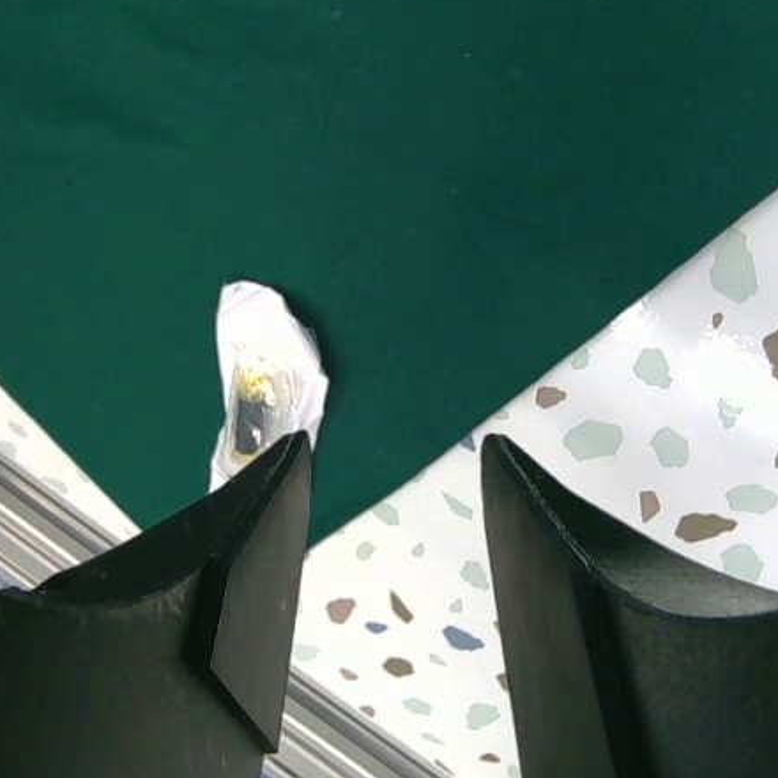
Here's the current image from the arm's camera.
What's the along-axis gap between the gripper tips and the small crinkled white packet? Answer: roughly 9.1 cm
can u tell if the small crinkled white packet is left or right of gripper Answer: left
